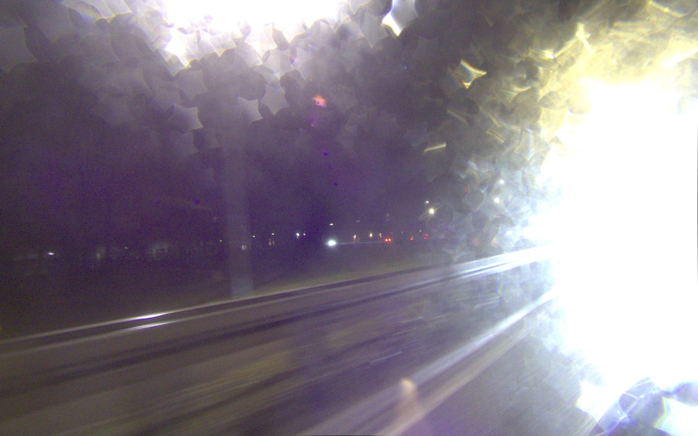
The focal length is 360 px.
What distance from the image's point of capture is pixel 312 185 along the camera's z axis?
76790 millimetres

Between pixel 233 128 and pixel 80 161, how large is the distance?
5865 cm

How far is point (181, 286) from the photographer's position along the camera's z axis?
25934 millimetres

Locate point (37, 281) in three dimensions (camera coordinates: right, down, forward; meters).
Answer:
(-28.33, 6.05, 33.34)

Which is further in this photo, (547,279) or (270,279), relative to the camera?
(270,279)

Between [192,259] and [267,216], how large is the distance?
15106 mm

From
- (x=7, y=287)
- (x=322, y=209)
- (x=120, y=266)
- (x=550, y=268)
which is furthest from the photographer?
(x=322, y=209)

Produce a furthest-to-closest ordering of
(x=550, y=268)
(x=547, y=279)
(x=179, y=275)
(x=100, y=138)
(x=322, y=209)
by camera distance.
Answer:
1. (x=322, y=209)
2. (x=100, y=138)
3. (x=179, y=275)
4. (x=550, y=268)
5. (x=547, y=279)

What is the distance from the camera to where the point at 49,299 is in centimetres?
2558

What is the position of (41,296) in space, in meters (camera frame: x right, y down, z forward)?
(-23.02, 6.02, 27.39)

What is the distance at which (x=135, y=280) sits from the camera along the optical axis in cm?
3478

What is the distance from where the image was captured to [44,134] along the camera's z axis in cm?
5573

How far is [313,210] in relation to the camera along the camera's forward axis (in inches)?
3041

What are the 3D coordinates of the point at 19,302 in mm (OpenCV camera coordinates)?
(-22121, 5814, 24541)

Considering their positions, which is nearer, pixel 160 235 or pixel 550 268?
pixel 550 268

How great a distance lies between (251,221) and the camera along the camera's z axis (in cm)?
6437

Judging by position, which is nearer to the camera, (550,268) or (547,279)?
(547,279)

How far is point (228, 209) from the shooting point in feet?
186

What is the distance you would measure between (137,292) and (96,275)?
17272mm

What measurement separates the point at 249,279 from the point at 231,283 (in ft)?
3.71

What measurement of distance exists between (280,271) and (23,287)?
24.1 m

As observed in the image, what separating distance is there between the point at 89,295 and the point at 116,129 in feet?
149

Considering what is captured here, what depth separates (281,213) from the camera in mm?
61606
